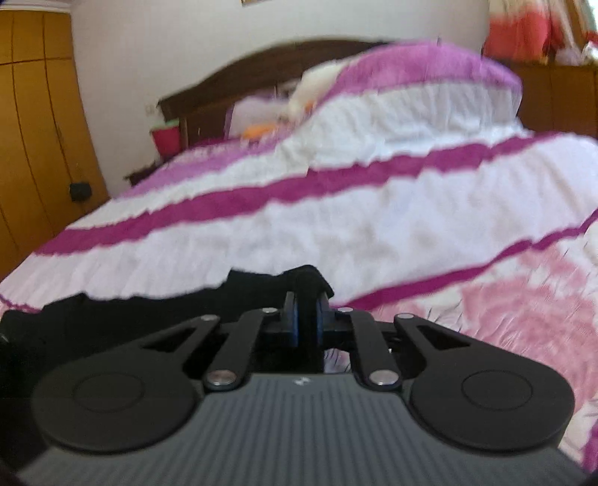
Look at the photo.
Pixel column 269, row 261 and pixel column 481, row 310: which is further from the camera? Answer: pixel column 269, row 261
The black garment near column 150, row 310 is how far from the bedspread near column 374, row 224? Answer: 248 millimeters
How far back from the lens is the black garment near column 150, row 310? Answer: 240 millimeters
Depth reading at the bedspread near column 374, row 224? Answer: 285 millimeters
